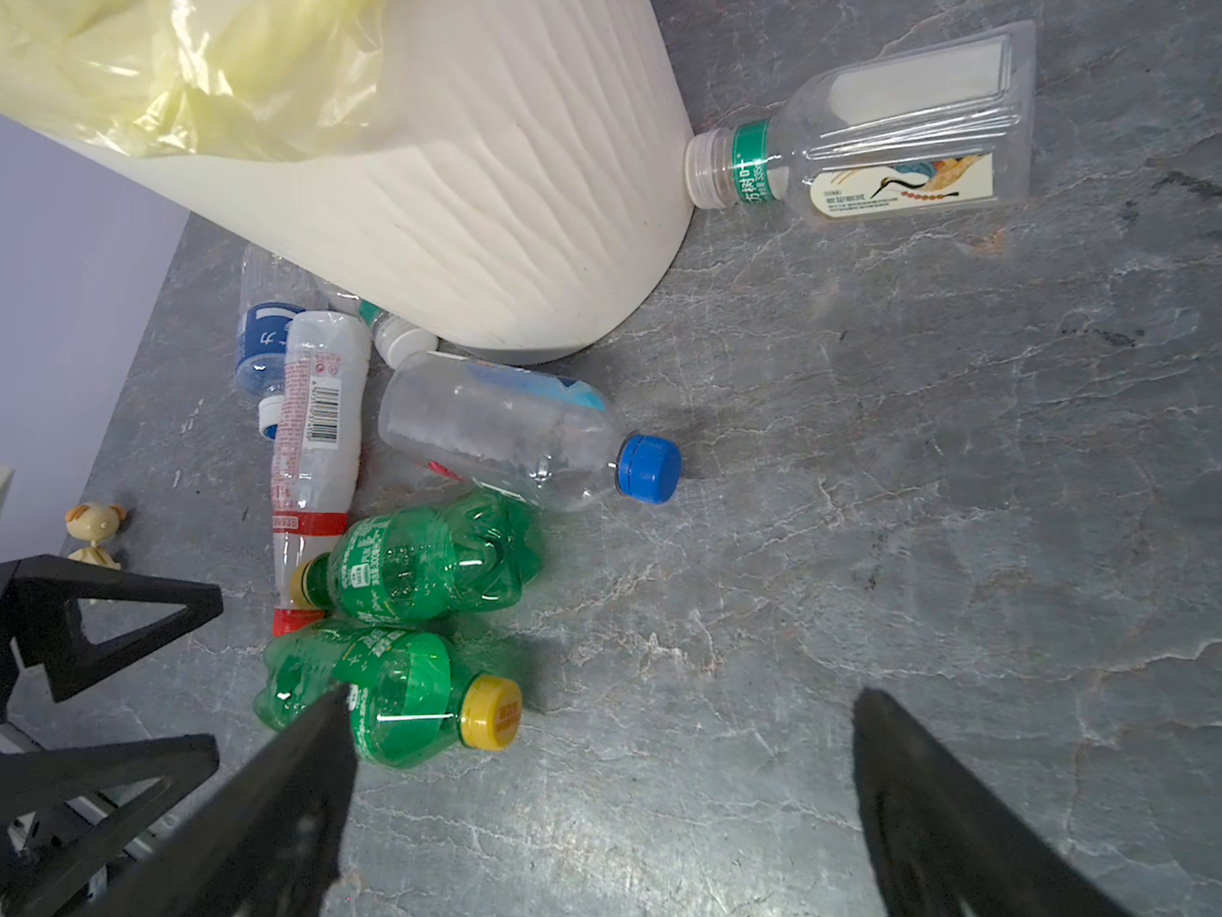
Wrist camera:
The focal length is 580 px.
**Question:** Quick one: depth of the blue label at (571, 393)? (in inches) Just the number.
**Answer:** 11.7

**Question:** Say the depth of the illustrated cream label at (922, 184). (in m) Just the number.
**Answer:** 0.266

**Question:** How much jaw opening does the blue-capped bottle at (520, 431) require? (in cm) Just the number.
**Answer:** 6.2

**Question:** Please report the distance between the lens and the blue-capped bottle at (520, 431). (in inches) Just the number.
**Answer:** 11.4

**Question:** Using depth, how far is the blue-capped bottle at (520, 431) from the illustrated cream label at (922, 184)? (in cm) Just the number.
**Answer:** 21.8

